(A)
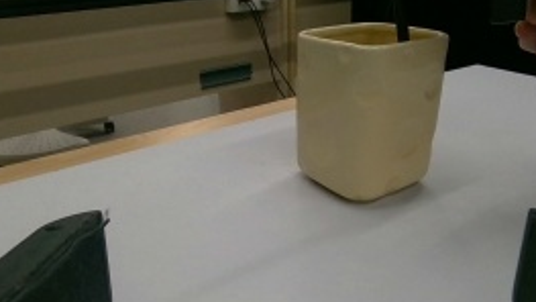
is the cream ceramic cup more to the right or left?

right

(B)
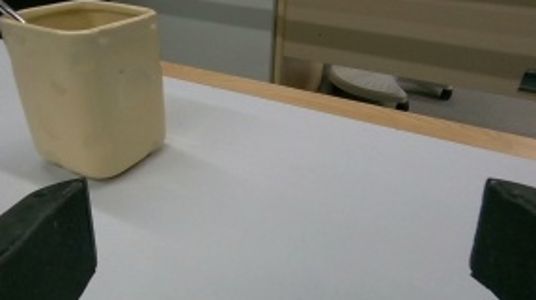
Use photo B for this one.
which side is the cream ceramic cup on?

left

